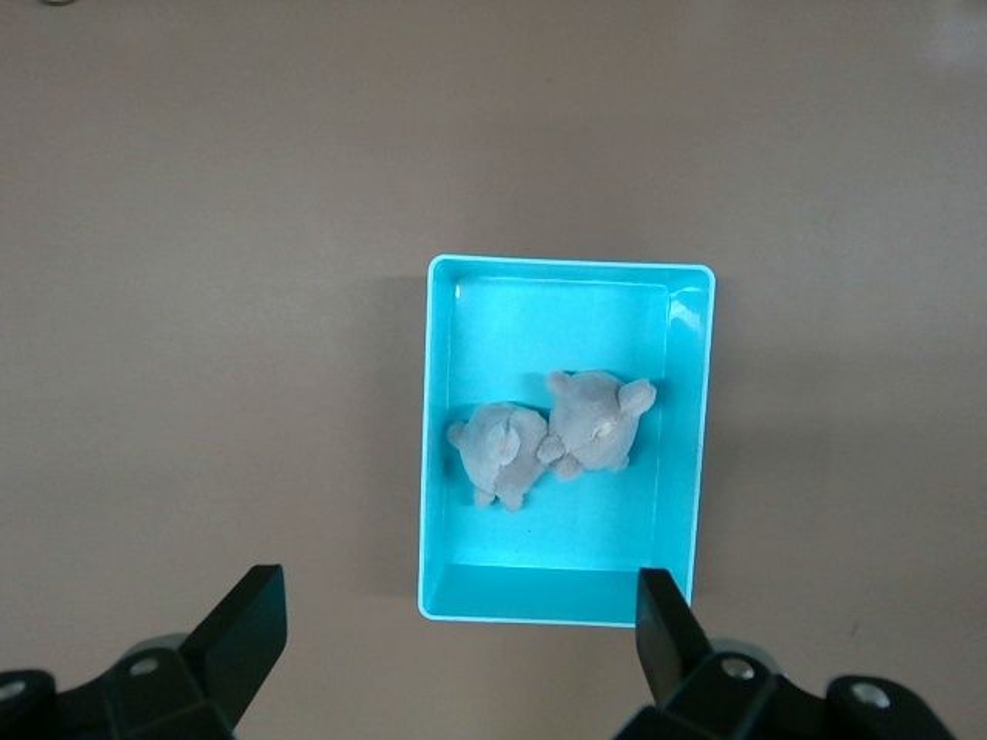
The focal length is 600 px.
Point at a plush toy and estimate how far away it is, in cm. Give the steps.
Location: (597, 409)
Edges: (590, 468), (603, 372)
Apparent size = √((603 − 590)² + (468 − 372)²) = 97 px
True size ≈ 9.1 cm
Depth = focal length × true size ÷ apparent size = 600 × 9.1 ÷ 97 = 56.3 cm
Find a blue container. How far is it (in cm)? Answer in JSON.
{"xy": [560, 561], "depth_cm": 63.0}
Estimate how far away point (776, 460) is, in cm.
62.1
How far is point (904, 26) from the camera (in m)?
0.586
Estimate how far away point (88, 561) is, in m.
0.633
